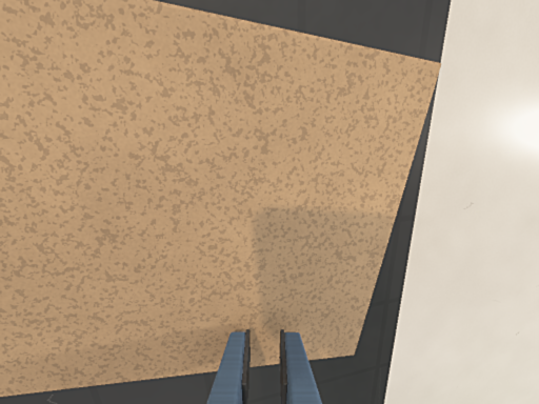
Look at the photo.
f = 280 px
What is the depth gap between the gripper fingertips and the point at 530,169, along the approach direction only? I need it in cm.
6.7 centimeters.
How much reach is still needed along the approach axis to get level with the point at 341,205? I need it in cm.
1.3 centimeters.
What translation, sideways and vertical only, points the jaws at the box at 188,188? I need it in cm.
Left 2.0 centimeters, then up 5.4 centimeters.
tool tip to the point at 226,121, distance please
I need it in cm.
7.1 centimeters.
Checking alignment with the point at 341,205: does the arm go left or right?
Right.
To line the hand up with the point at 530,169, how far left or right, and how far up or down? I need it in cm.
Right 13.0 centimeters, then up 3.7 centimeters.
the depth at the box at 188,188? I need it in cm.
7.4 centimeters.
Along the gripper's own up/down axis, how far is the point at 341,205 from the gripper's pointing line? I need it in cm.
Up 4.4 centimeters.
